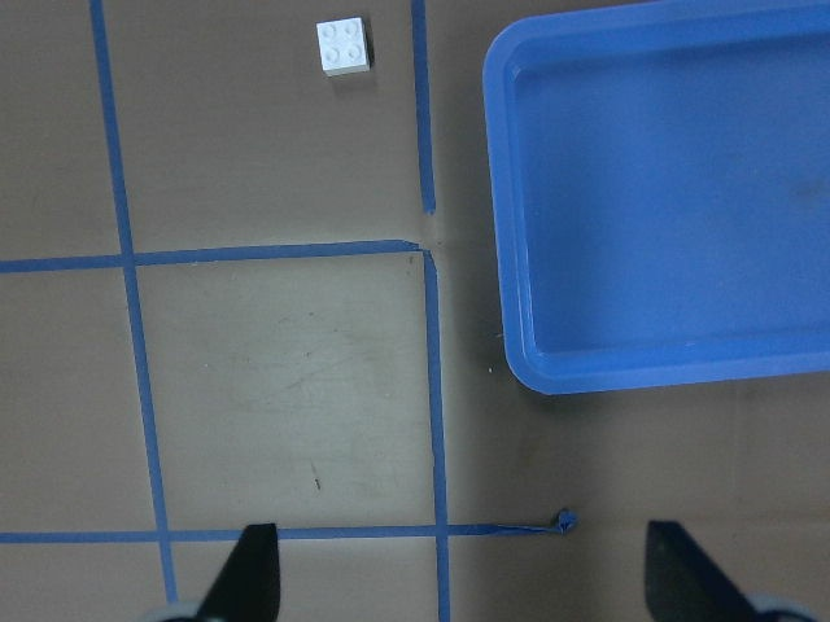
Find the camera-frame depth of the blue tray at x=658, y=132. 0.444 m
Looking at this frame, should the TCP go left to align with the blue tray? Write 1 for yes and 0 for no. 0
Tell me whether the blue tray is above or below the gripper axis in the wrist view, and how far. up 0.158 m
